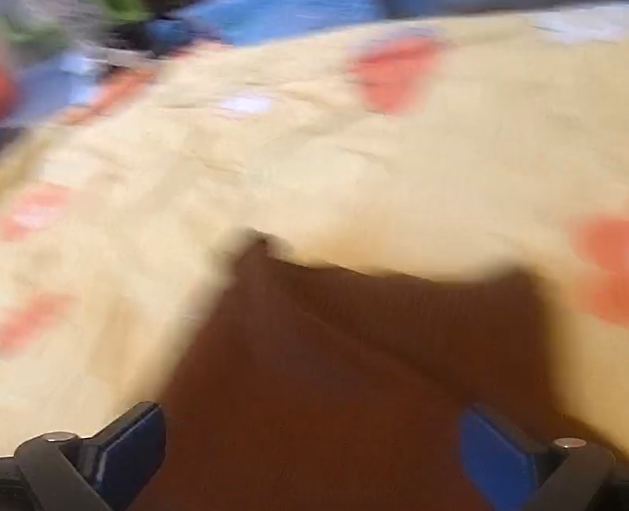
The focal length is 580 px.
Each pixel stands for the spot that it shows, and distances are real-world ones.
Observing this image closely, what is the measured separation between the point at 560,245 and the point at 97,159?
1.641ft

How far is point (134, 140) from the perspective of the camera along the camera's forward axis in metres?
0.61

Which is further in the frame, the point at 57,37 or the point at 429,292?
the point at 57,37

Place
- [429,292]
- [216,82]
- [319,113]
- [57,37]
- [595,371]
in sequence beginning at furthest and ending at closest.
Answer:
[57,37] → [216,82] → [319,113] → [429,292] → [595,371]

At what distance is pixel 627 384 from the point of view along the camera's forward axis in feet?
0.68

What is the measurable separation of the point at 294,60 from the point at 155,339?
396 mm

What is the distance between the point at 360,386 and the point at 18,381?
0.828 ft

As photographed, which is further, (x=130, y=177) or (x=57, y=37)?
(x=57, y=37)

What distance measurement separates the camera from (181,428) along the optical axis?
0.27 m

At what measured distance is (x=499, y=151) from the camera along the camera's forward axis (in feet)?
1.18

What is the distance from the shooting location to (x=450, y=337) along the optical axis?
25.9cm

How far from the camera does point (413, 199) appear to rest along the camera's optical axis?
0.36m

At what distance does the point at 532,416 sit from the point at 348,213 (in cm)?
19.2

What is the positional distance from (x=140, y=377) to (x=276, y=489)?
0.13 m

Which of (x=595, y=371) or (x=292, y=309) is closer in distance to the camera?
(x=595, y=371)

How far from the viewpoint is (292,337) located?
286 mm

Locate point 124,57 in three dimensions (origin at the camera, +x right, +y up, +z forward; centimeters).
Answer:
(-30.7, 32.2, 87.6)

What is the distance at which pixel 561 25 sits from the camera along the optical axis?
0.47m

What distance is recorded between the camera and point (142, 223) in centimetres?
45.3

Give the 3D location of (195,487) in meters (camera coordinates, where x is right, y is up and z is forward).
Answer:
(-0.053, -0.103, 0.242)

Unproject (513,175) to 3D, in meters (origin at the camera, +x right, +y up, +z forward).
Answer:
(0.119, 0.049, 0.336)

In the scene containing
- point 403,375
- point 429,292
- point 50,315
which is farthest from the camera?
point 50,315

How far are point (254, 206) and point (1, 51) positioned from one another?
2.25 metres
